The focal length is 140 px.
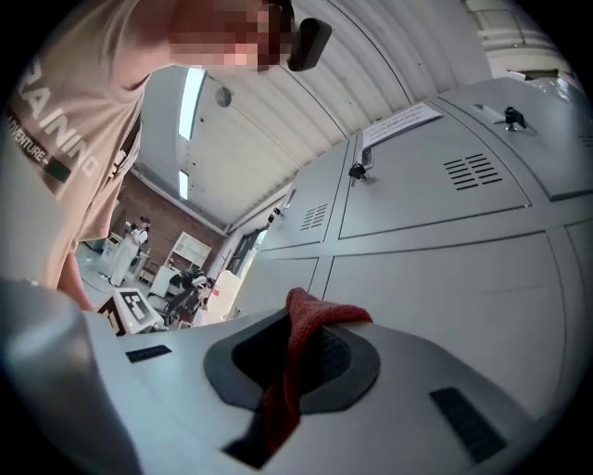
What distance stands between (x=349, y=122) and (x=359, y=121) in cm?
9.5

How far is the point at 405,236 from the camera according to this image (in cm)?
14.4

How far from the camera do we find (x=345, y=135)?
4.150ft

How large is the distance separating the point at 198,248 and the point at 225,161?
9.456 ft

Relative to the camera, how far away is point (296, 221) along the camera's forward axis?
1.219 feet

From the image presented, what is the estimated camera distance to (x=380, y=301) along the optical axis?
0.13m

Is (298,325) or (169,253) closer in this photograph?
(298,325)

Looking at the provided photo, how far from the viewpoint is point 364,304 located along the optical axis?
0.14 meters

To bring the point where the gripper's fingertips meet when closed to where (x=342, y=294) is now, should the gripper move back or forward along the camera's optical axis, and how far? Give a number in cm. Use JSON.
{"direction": "forward", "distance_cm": 6.0}

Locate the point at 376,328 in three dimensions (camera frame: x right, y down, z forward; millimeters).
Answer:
(46, 53, 67)

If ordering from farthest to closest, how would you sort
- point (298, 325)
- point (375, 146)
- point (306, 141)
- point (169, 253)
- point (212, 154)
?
point (169, 253)
point (212, 154)
point (306, 141)
point (375, 146)
point (298, 325)

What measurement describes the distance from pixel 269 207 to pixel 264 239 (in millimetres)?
2172

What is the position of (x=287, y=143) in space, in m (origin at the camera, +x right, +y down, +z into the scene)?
(-0.127, -1.200, 1.572)

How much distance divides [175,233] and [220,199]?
188.6cm

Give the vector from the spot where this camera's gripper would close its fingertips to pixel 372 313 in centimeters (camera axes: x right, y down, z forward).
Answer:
(8.6, 2.7, 2.2)

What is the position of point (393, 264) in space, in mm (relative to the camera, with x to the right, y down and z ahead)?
(108, 30, 139)

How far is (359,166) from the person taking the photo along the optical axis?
0.773 ft

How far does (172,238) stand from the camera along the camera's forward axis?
131.68 inches

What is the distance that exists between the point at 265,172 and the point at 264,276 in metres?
2.16

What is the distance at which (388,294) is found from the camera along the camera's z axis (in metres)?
0.13

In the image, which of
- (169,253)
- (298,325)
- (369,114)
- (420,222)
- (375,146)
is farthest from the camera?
(169,253)

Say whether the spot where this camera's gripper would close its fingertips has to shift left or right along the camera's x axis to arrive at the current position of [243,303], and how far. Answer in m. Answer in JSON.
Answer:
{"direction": "left", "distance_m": 0.140}

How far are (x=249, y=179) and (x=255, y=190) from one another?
0.27 m

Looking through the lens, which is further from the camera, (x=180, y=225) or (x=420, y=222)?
(x=180, y=225)

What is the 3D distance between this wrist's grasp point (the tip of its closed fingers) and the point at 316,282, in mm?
111

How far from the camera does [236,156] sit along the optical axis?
1.95 m

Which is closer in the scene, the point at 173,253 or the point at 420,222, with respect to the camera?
the point at 420,222
